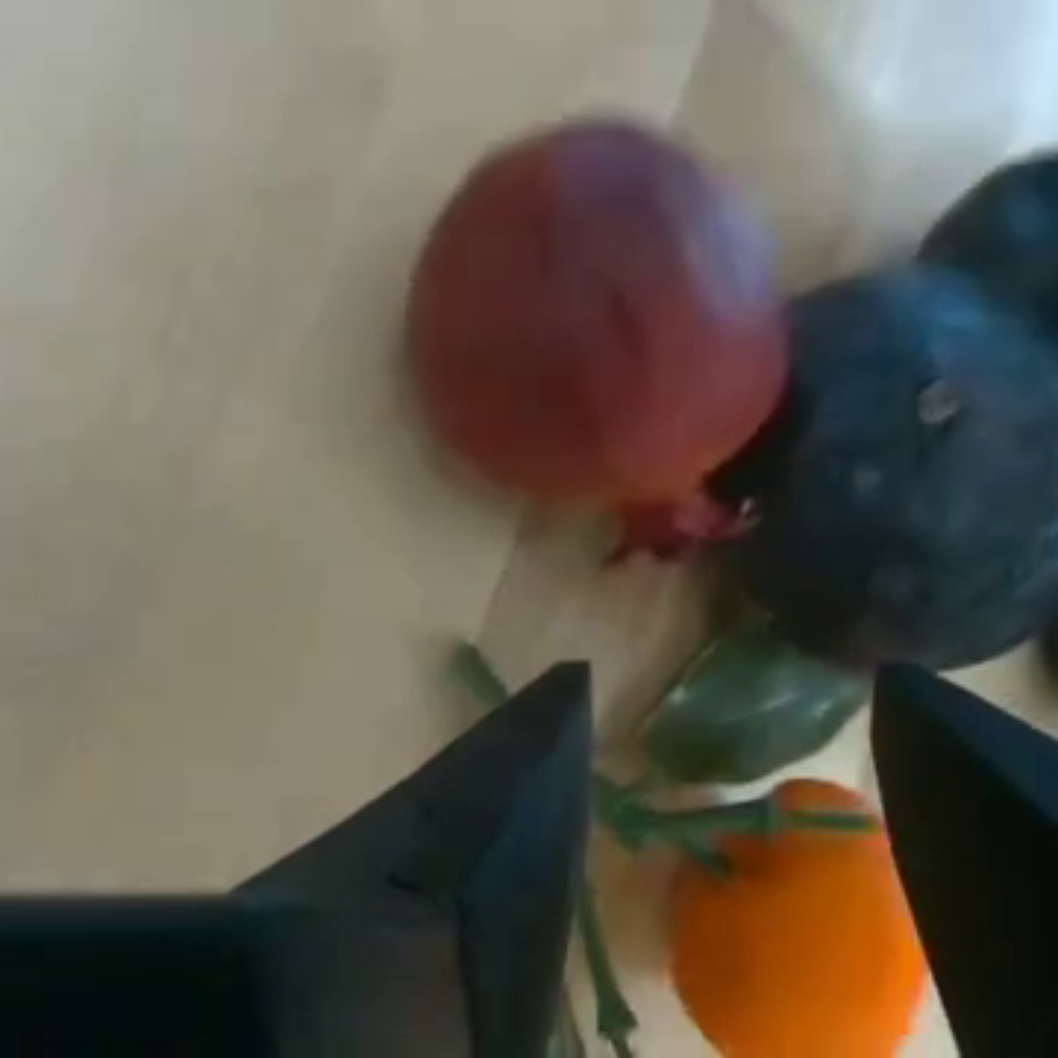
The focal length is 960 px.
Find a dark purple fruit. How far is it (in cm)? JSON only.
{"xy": [921, 474], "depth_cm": 13.3}
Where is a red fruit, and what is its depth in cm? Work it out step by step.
Pixel: (592, 304)
Opposite edges: (433, 234), (770, 407)
Size in pixels = sqrt((770 - 433)^2 + (407 - 234)^2) = 379 px
Real size: about 4.7 cm
Distance from the camera = focal length * real size / size in pixels = 960 * 4.7 / 379 = 11.9 cm
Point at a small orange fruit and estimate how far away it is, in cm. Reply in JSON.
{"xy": [794, 953], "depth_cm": 13.8}
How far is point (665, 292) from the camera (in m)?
0.110
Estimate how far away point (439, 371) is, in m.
0.118
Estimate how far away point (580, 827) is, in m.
0.094
